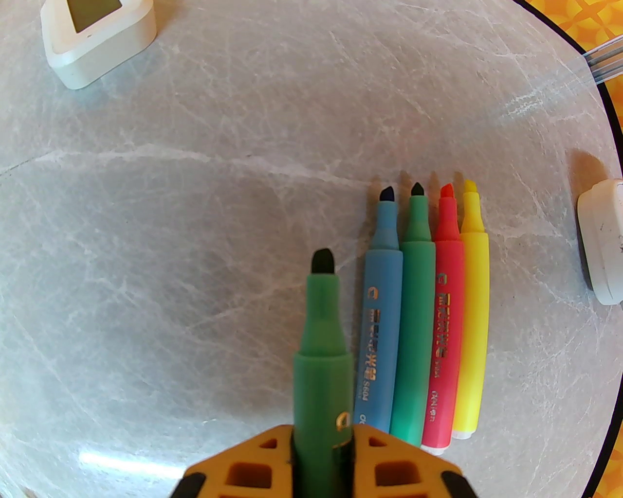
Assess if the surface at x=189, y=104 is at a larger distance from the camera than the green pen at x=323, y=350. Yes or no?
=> Yes.
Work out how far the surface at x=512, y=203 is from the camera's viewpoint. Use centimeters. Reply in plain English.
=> 15.3 cm or so.
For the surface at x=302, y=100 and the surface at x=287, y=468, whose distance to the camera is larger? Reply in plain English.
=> The surface at x=302, y=100 sits farther back.
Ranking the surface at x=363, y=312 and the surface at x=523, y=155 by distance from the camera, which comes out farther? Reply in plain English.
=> The surface at x=523, y=155 is further.
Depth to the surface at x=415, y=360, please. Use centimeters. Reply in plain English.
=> That's 11.8 cm.
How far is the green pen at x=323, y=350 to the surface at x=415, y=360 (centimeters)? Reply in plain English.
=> ~6.1 cm
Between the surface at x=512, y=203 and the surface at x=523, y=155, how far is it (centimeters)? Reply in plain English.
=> Roughly 3.8 cm.
